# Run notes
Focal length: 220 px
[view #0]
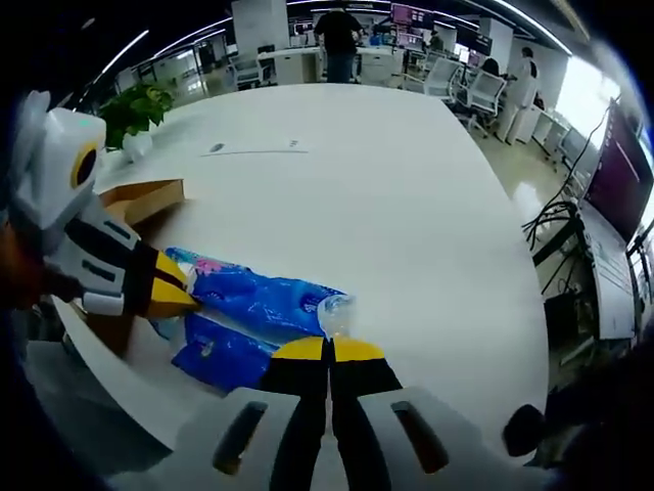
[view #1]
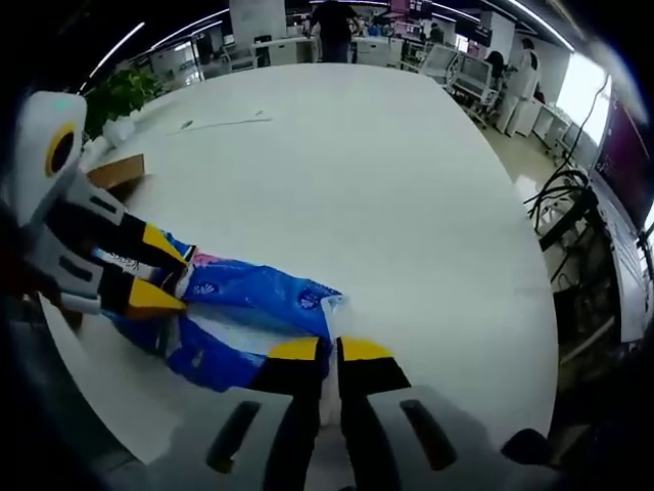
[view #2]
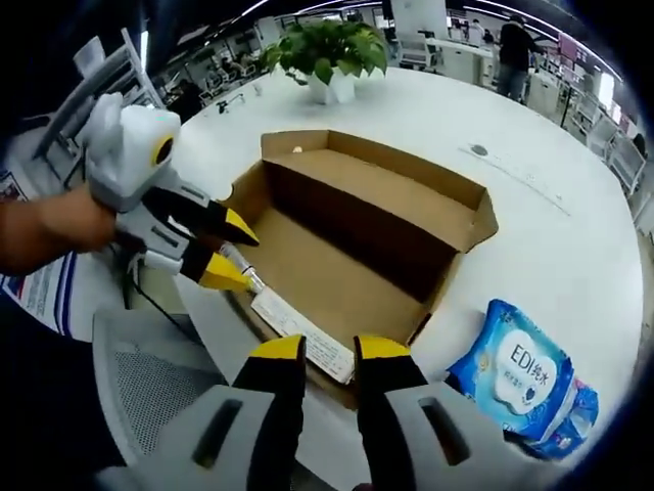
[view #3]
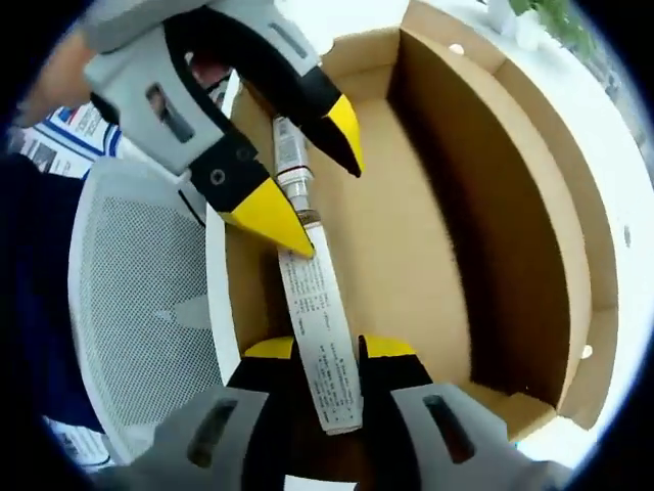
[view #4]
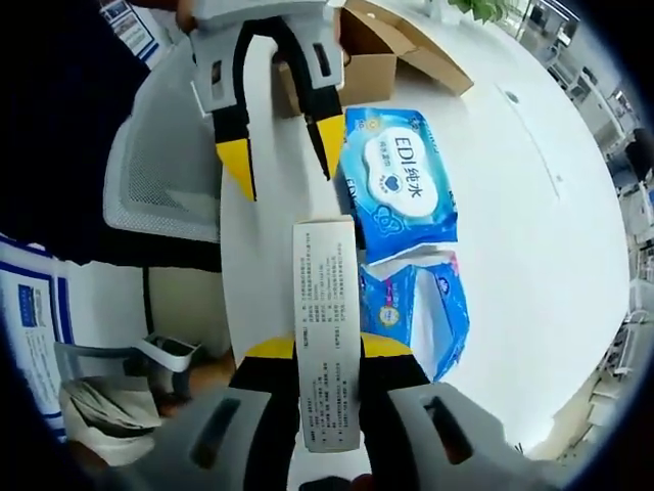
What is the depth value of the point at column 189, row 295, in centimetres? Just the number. 104.7
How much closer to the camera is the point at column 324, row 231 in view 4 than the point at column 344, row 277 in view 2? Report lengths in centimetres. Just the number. 16.3
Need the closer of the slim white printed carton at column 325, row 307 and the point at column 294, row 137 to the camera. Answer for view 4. slim white printed carton at column 325, row 307
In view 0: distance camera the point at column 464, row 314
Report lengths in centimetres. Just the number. 21.8
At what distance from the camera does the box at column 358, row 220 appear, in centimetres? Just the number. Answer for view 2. 24.0
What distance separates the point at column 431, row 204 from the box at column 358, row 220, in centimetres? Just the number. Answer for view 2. 9.6
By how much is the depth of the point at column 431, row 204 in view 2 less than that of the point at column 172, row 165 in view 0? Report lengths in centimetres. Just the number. 21.2
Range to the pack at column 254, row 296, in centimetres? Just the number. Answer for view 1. 12.9
